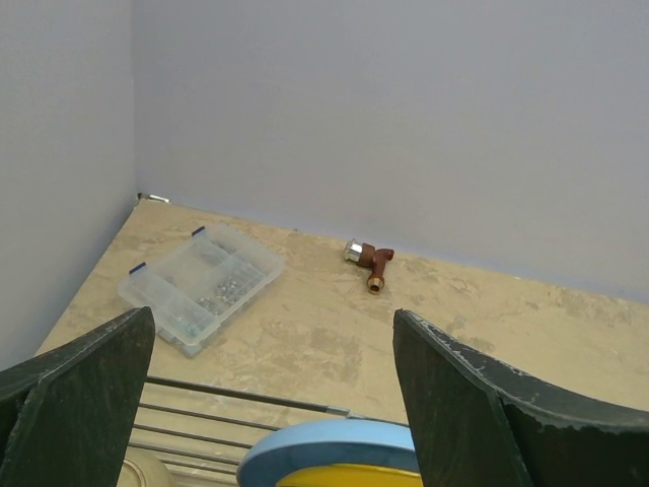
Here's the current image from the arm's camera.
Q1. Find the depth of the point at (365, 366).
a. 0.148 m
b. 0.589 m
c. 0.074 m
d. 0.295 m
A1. b

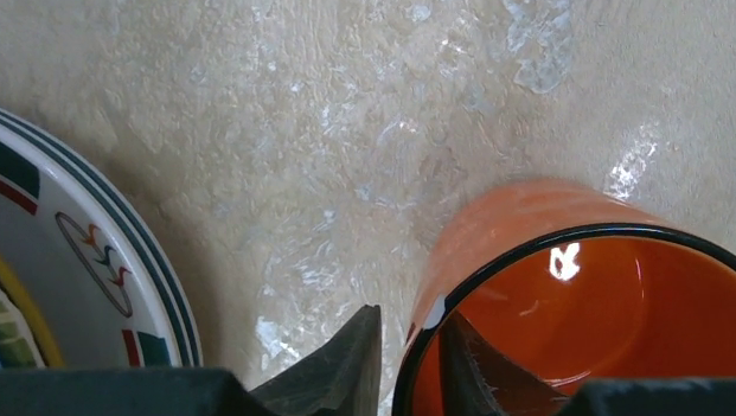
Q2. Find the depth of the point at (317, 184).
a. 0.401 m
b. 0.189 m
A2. b

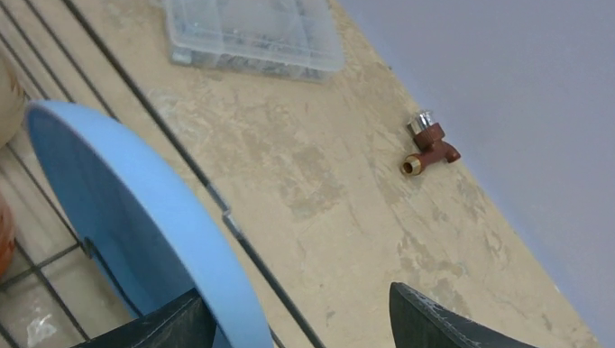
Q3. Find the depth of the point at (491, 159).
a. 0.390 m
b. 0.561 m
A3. b

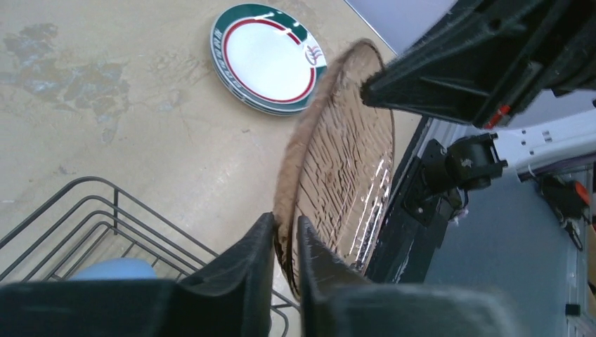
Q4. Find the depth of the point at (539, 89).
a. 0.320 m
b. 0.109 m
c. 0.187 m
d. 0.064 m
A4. c

